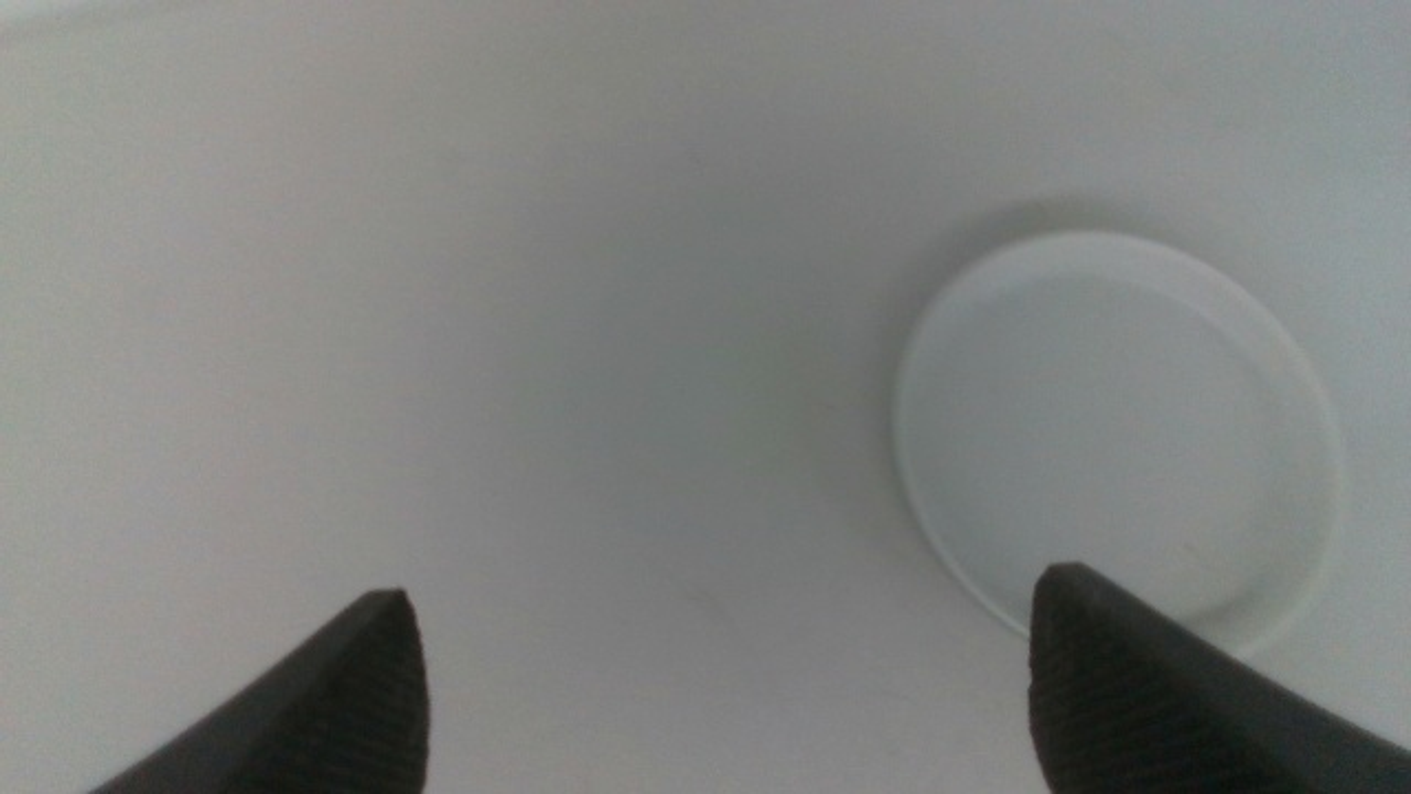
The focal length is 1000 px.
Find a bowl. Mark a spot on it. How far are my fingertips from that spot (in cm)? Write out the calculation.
Where the fingertips would meet: pixel (738, 657), depth ≈ 11.9 cm
Bowl: pixel (1121, 431), depth ≈ 45.7 cm
Forward = object depth - fingertip depth = 45.7 - 11.9 = 33.8 cm
Right of the fingertips ≈ 18.6 cm
Down from the fingertips ≈ -1.6 cm
Distance = sqrt(forward^2 + right^2 + down^2) = sqrt(33.8^2 + 18.6^2 + (-1.6)^2) = 38.6 cm
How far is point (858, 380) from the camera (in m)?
0.45
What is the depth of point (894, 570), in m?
0.42
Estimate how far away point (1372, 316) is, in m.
0.50
